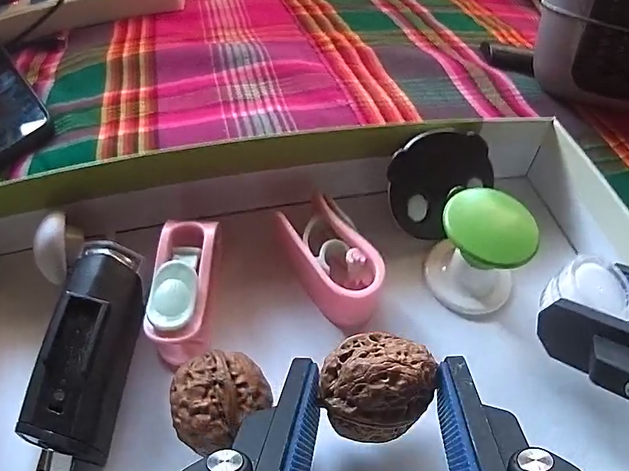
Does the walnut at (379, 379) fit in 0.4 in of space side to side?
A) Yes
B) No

B

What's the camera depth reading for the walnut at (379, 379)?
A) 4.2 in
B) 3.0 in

A

